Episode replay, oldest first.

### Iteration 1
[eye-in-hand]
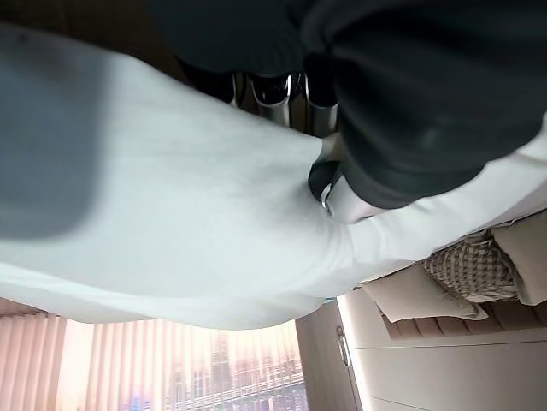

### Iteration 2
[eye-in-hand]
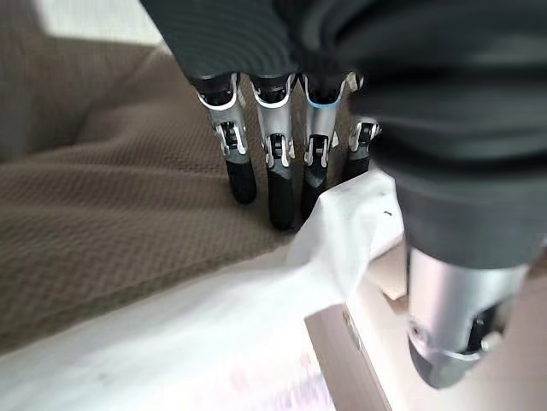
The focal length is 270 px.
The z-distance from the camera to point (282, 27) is 78 millimetres.
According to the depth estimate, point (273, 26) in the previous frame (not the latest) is 91 millimetres from the camera.
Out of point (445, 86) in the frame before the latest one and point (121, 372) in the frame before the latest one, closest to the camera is point (445, 86) in the frame before the latest one.
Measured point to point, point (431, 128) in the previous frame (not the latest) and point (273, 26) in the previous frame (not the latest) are 62 millimetres apart.
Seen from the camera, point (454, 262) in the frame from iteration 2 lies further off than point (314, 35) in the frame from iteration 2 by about 25 millimetres.
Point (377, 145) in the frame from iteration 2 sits 94 millimetres from the camera.
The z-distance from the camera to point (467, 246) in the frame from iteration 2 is 93 millimetres.
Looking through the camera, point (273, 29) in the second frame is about 79 millimetres away.
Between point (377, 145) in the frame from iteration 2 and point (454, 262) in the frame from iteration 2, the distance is 52 millimetres.
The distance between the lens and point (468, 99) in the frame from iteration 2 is 89 millimetres.
